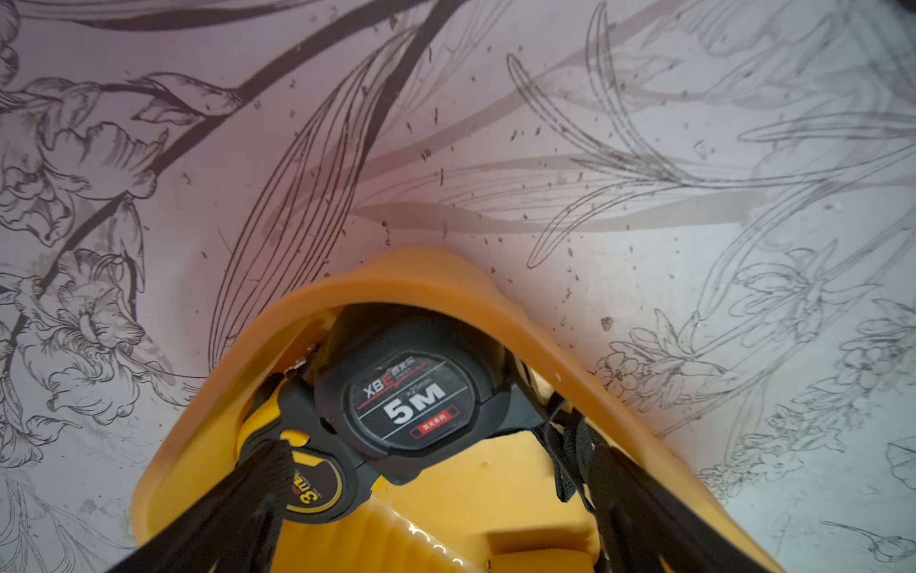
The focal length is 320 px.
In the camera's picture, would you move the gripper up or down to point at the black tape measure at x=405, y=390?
up
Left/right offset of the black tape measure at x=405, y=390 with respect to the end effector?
0.013 m left
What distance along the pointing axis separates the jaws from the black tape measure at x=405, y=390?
about 0.016 m
